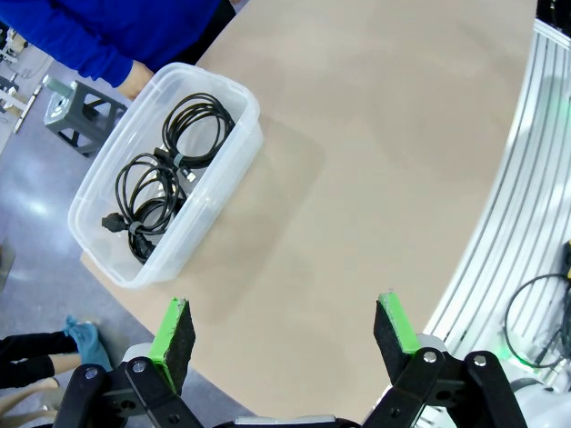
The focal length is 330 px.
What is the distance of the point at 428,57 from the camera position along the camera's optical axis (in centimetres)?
50.5

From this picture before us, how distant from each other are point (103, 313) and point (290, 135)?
1.607 m

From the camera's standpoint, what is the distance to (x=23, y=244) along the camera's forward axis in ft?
6.154

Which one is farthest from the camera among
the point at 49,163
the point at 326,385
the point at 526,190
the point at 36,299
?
the point at 49,163

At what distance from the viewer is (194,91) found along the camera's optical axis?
52.9 cm

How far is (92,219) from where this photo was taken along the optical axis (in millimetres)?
501

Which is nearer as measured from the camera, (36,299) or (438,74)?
(438,74)

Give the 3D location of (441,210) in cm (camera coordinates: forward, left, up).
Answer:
(44.5, -22.8, 0.6)

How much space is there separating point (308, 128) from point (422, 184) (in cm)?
20.2

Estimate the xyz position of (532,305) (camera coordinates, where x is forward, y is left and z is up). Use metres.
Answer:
(0.492, -0.477, -0.175)

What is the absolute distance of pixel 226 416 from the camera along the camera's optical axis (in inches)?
50.72

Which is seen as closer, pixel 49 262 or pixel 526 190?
pixel 526 190

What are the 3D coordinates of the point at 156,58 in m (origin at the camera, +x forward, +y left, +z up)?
(0.736, 0.329, 0.400)

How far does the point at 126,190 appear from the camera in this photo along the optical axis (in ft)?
1.773

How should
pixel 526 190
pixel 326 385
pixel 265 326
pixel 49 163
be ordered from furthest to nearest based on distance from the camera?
pixel 49 163
pixel 526 190
pixel 265 326
pixel 326 385

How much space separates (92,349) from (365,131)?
1661mm

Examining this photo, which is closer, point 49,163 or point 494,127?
point 494,127

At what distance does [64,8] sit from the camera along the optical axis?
0.497 m

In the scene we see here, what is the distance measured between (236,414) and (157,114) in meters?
1.312

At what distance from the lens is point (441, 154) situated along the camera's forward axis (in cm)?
46.4

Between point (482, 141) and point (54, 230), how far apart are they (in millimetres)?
2305

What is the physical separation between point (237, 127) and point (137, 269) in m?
0.283

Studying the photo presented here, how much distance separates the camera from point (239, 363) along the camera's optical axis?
463 millimetres
